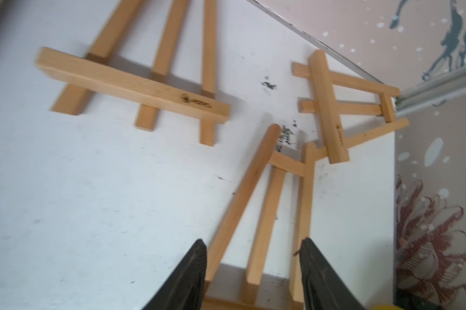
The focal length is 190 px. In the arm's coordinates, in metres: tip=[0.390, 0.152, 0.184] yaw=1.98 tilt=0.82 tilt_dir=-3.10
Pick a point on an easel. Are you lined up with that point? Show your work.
Easel: pixel (102, 79)
Where the gripper would land, going straight down: (208, 218)
Gap right in the picture ≈ -0.125 m
Gap up in the picture ≈ 0.133 m
Picture right, in the arm's axes = (cos(yaw), sin(yaw)) = (cos(1.98), sin(1.98)) = (-0.398, 0.917)
Picture up, in the arm's axes = (-sin(yaw), cos(yaw)) = (-0.917, -0.398)
Move = gap right × picture right + gap up × picture up = -0.125 × (-0.398, 0.917) + 0.133 × (-0.917, -0.398) = (-0.072, -0.168) m
New position = tip + move = (0.390, 0.152) + (-0.072, -0.168) = (0.318, -0.016) m
Distance to move = √((-0.072)² + (-0.168)²) = 0.183 m
Lined up (within 0.02 m)? 0.183 ≥ 0.02, so no
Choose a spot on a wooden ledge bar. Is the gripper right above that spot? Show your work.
Wooden ledge bar: pixel (75, 70)
Where the gripper would land, going straight down: (208, 218)
Gap right in the picture ≈ -0.149 m
Gap up in the picture ≈ 0.136 m
Picture right, in the arm's axes = (cos(yaw), sin(yaw)) = (cos(1.98), sin(1.98)) = (-0.398, 0.917)
Picture up, in the arm's axes = (-sin(yaw), cos(yaw)) = (-0.917, -0.398)
Move = gap right × picture right + gap up × picture up = -0.149 × (-0.398, 0.917) + 0.136 × (-0.917, -0.398) = (-0.065, -0.191) m
New position = tip + move = (0.390, 0.152) + (-0.065, -0.191) = (0.325, -0.039) m
Distance to move = √((-0.065)² + (-0.191)²) = 0.202 m
Lined up (within 0.02 m)? 0.202 ≥ 0.02, so no
